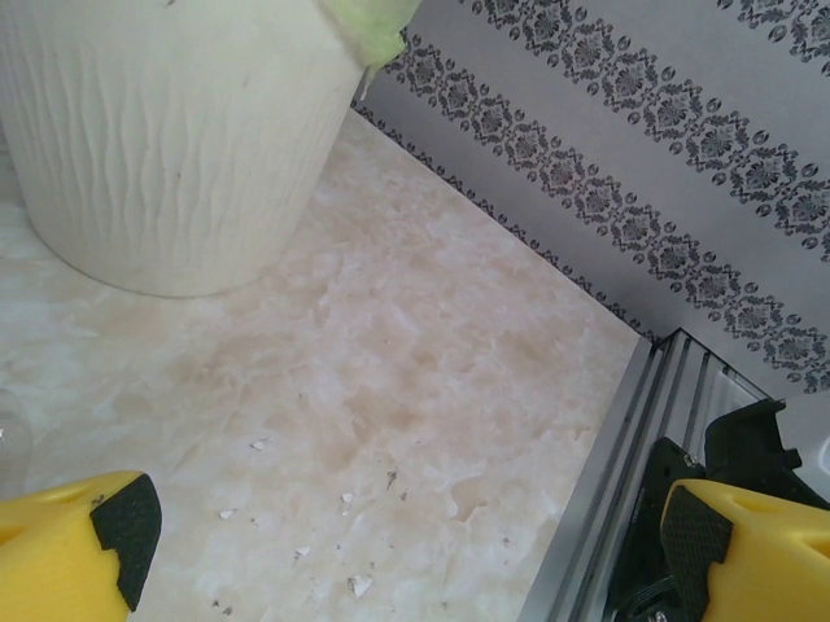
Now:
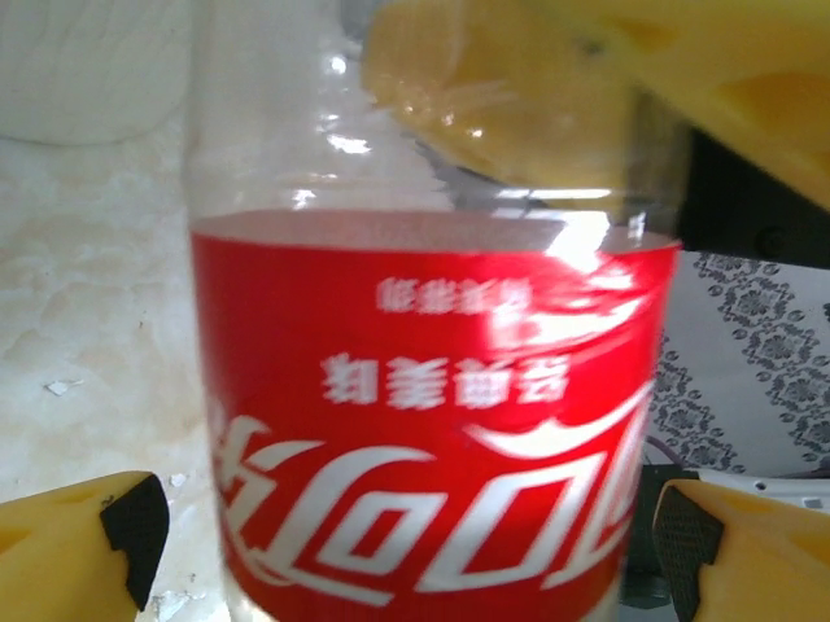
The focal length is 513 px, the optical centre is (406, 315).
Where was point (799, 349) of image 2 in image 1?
out of view
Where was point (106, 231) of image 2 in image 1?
[265, 338]
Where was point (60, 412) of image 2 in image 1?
[262, 460]
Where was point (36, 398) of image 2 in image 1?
[247, 453]
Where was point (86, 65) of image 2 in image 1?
[233, 237]
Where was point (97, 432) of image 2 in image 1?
[288, 470]
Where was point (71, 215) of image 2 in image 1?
[243, 334]
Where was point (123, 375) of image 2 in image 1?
[296, 430]
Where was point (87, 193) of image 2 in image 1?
[249, 317]
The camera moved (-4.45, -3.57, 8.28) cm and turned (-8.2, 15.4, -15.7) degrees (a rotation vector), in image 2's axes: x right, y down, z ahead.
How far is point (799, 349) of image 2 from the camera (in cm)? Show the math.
Match in image 1: out of view, so can't triangulate
Estimated depth: about 55.0 cm
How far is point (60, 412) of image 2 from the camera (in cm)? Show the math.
Match in image 1: (262, 460)
Lens distortion: small
Corrected for the turn = (262, 460) rotated by (8.2, -15.4, 15.7) degrees = (75, 329)
Disparity in y = 329 - 412 = -83 px
Pixels from centre = 329 - 315 = 14 px
Depth = (focal length * move down - pixels from centre * move ahead) / disparity = (513 * (-3.57) - 14 * 8.28) / (-83) = (-1831.41 - 115.92) / (-83) = -1947.33 / (-83) = 23.5 cm
